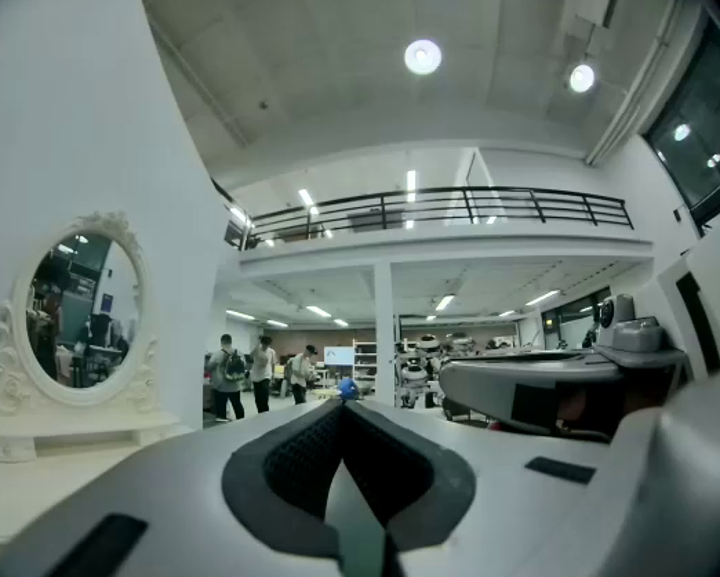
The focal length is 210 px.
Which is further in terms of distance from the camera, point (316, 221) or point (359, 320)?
point (359, 320)

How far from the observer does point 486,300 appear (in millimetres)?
4165

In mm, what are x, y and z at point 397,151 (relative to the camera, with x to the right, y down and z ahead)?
(756, -2602, 3577)

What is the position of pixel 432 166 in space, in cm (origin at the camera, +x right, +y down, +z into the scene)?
(147.4, -243.3, 378.9)

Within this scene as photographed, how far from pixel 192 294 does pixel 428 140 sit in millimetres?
4244

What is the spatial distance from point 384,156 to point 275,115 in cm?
227.6

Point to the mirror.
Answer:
(82, 314)

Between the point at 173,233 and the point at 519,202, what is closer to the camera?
the point at 173,233

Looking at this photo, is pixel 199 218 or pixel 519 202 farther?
pixel 519 202

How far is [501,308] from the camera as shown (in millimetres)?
4190

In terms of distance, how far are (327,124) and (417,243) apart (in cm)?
289.3

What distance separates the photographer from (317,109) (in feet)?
10.384

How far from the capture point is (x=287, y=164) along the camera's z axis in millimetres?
3750

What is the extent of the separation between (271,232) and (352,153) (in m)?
2.156

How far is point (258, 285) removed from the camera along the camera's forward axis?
3.665 meters

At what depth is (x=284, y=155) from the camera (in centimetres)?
367.3

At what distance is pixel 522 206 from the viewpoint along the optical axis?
2.811 m

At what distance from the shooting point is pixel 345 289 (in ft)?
12.947
